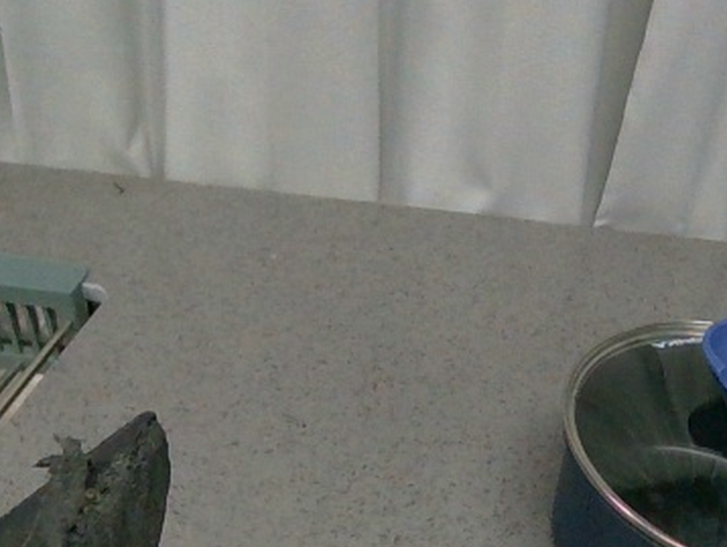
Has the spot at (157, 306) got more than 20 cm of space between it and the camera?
yes
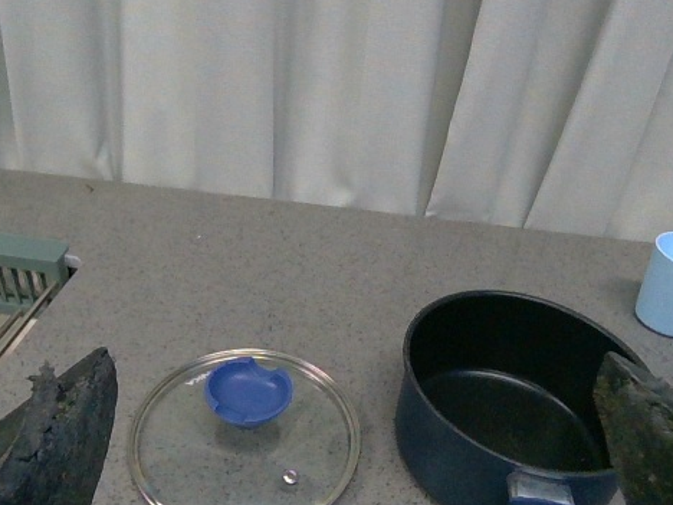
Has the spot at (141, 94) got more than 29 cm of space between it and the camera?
yes
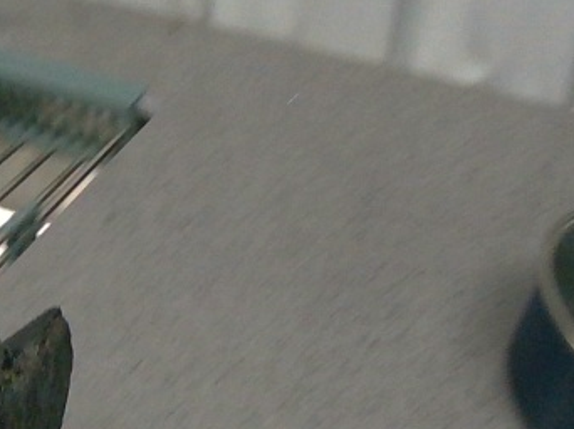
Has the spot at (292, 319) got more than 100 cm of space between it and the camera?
no
